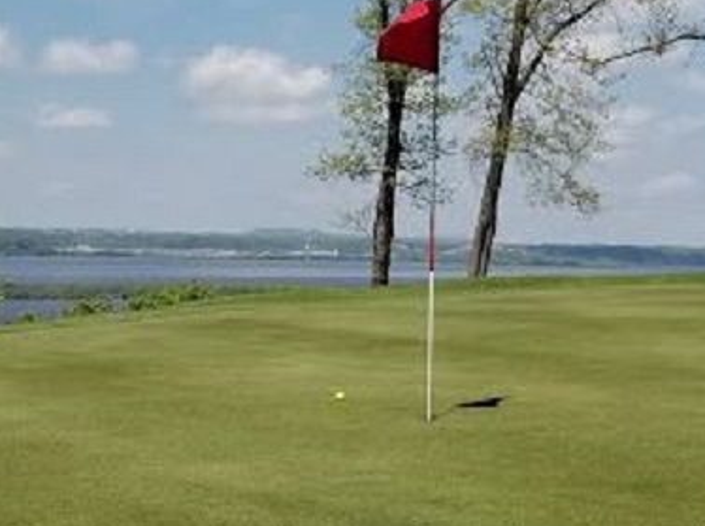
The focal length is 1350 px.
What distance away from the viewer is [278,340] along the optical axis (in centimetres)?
1826

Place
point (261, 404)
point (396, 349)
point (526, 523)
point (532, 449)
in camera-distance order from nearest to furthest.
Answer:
1. point (526, 523)
2. point (532, 449)
3. point (261, 404)
4. point (396, 349)

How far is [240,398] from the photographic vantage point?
1286 cm

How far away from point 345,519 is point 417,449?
2.25 meters

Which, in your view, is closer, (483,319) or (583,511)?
(583,511)

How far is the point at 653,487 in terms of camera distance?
9.21 m

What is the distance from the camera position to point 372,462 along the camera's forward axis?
10.1m

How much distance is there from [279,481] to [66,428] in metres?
2.84

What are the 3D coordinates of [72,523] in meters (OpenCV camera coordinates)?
(-1.73, 1.61, 8.23)

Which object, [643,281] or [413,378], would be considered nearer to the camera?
[413,378]

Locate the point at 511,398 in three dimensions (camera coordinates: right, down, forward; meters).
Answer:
(1.52, 1.30, 13.04)

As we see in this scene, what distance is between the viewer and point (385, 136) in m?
44.3

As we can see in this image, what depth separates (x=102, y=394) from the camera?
13.2 m

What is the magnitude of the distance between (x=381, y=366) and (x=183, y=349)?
2.75m

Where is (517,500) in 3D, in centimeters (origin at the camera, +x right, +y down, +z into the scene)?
(105, 152, 871)

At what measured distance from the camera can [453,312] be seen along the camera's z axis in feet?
72.2

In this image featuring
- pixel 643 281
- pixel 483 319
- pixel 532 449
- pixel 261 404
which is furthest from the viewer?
pixel 643 281

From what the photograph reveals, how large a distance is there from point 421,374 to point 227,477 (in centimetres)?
585

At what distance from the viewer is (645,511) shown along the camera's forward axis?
8.57 meters

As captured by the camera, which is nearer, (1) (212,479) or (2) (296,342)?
(1) (212,479)

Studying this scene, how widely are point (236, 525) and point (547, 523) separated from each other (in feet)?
6.15

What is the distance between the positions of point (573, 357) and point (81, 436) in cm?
710

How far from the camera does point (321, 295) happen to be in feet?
87.6
